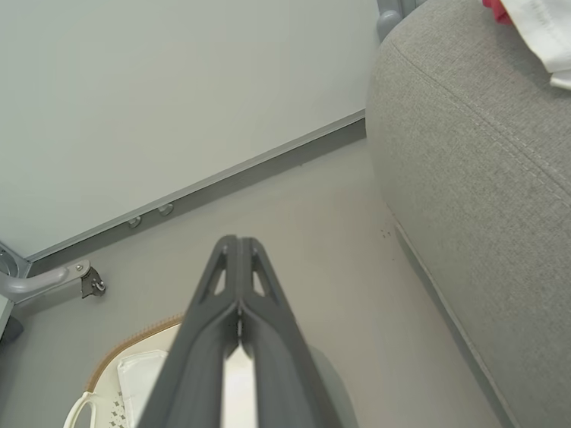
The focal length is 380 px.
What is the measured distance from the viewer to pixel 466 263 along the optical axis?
30.4cm

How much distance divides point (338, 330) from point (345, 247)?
0.147 meters

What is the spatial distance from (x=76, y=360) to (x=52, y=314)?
0.183 metres

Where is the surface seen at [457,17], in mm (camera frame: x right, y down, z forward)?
(146, -169, 341)

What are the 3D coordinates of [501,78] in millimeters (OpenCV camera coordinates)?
(148, -94, 280)

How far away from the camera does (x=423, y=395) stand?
0.464 meters

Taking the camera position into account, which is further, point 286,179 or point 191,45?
point 286,179

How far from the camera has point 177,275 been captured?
74.1cm

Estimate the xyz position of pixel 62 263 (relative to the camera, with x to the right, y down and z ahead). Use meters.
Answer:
(-0.580, 0.131, 0.895)

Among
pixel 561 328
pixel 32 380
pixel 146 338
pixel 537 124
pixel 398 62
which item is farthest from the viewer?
pixel 32 380

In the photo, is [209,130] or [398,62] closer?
[398,62]

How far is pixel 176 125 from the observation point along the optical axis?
2.304 feet

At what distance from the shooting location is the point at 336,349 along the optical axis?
53.3 cm

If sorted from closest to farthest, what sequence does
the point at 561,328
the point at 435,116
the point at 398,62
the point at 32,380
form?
the point at 561,328 < the point at 435,116 < the point at 398,62 < the point at 32,380

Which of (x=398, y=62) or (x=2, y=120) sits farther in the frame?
(x=2, y=120)

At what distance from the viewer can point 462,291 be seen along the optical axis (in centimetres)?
33.3

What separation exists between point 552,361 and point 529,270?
0.174 ft

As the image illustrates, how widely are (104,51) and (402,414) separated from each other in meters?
0.685

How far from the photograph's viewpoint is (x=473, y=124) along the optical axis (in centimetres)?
28.4

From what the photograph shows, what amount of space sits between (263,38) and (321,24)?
0.326 feet

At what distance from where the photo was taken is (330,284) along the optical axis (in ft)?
1.985

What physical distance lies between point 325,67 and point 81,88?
17.30 inches

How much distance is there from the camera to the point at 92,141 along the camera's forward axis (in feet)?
2.249
